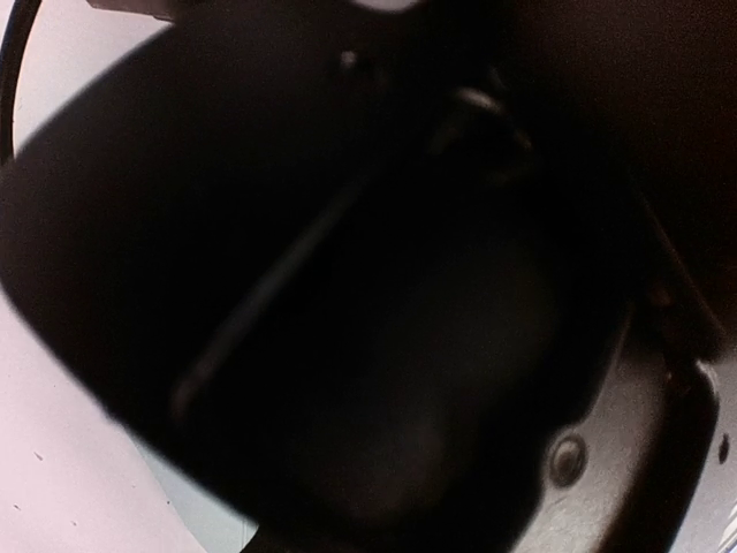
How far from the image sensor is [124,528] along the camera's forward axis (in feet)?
0.556

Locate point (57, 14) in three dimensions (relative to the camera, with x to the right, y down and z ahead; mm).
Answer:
(-130, -110, 109)

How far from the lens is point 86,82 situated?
11.6cm

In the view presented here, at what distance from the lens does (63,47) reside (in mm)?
113

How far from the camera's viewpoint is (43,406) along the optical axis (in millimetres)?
153

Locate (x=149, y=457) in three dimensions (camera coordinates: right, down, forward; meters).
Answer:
(-0.099, 0.089, 0.153)

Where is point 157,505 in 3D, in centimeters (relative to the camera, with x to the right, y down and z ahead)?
(-10.5, 12.3, 16.1)

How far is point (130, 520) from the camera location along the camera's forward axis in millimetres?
167

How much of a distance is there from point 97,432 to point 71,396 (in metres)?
0.022

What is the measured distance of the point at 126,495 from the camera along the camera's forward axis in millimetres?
162

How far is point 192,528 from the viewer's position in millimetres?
163

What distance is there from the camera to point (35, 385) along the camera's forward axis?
0.150m

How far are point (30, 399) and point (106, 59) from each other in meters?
0.175

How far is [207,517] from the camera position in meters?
0.159
